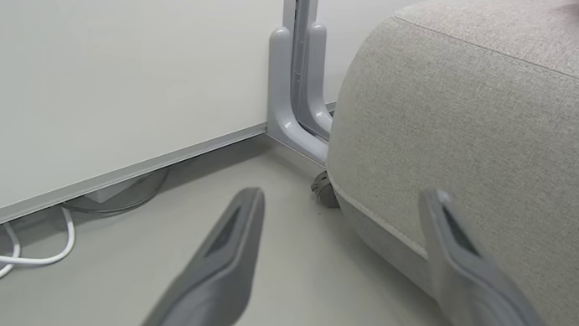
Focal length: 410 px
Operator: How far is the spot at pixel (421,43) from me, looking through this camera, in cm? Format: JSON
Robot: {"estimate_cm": 37.1}
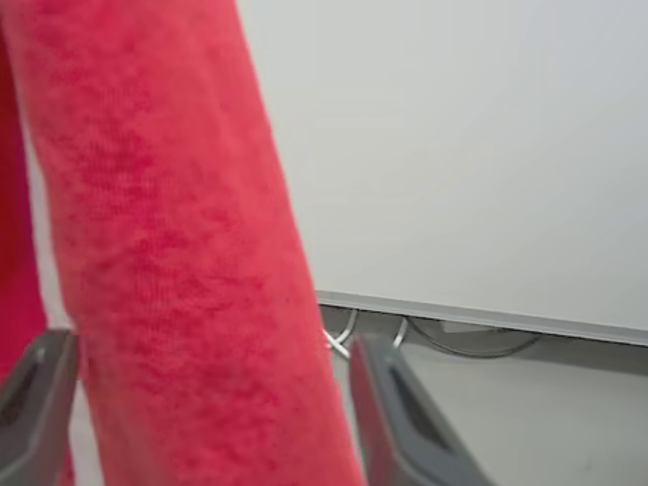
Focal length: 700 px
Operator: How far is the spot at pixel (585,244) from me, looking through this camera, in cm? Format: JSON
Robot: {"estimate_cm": 70.8}
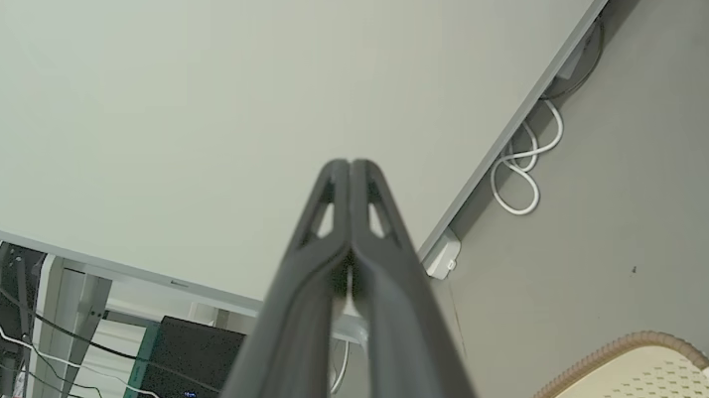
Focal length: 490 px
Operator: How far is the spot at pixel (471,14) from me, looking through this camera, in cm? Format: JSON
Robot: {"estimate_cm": 68.2}
